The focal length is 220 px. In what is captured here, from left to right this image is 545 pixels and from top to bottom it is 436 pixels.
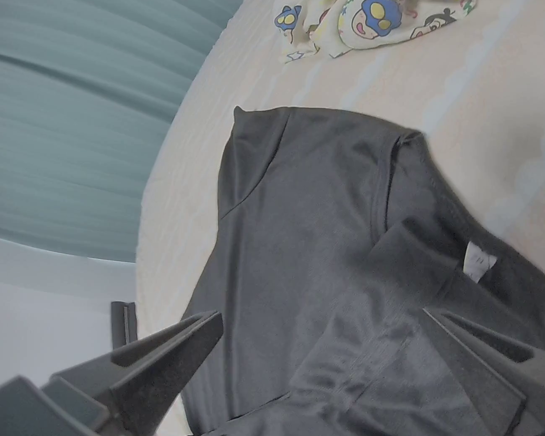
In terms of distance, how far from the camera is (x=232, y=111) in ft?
1.247

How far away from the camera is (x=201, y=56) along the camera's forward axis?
3.660 ft

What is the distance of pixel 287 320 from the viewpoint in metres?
0.182

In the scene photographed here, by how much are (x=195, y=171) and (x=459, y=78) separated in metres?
0.482

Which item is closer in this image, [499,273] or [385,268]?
[499,273]

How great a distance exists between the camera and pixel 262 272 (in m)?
0.220

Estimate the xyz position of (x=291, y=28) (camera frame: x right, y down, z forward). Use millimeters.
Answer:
(12, -220, 201)

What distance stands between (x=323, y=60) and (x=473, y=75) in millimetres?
165

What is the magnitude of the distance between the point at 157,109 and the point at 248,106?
1301 millimetres

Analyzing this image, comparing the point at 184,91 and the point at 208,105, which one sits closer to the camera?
the point at 208,105

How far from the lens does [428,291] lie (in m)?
0.096

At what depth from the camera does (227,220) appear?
28.2 centimetres

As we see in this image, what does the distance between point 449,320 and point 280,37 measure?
0.427 meters

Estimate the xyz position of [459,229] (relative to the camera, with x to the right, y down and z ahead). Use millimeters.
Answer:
(100, 8, 90)

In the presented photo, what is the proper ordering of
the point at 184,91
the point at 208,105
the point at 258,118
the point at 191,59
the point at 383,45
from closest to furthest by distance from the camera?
the point at 383,45
the point at 258,118
the point at 208,105
the point at 191,59
the point at 184,91

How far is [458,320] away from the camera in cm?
6.1

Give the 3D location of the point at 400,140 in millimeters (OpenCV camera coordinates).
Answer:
(82, -51, 121)

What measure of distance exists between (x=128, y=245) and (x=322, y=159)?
2.515 m

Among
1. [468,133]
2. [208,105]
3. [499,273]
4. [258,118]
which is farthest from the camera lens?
[208,105]

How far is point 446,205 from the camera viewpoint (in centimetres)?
9.8

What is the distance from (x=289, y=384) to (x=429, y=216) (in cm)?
17.9

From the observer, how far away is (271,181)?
0.756 ft

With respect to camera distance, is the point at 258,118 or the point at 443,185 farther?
the point at 258,118
